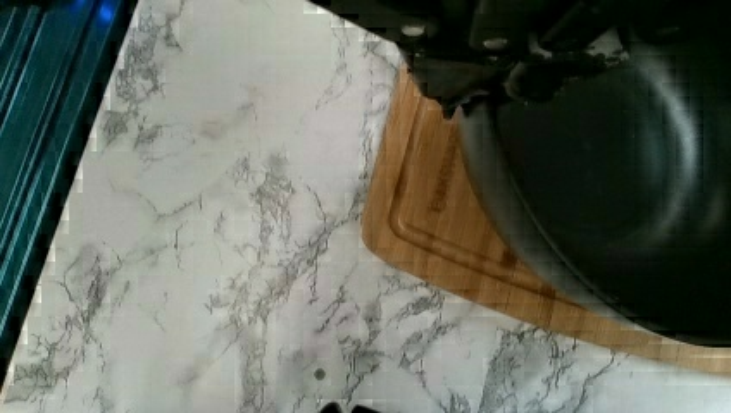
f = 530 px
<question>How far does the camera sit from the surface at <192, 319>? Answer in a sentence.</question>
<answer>Measured from the camera, the surface at <192, 319> is 32.7 cm away.</answer>
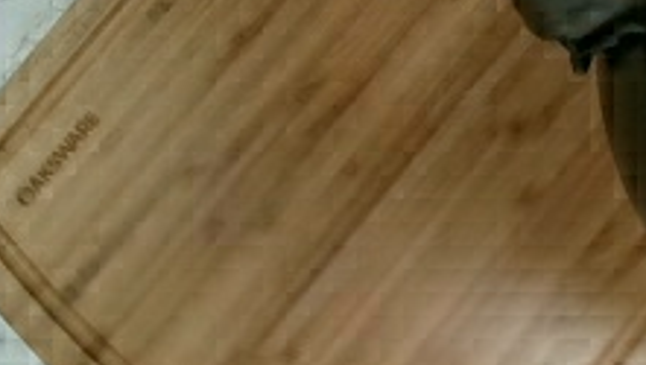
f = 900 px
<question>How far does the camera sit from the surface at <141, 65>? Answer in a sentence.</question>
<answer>Measured from the camera, the surface at <141, 65> is 41.4 cm away.</answer>
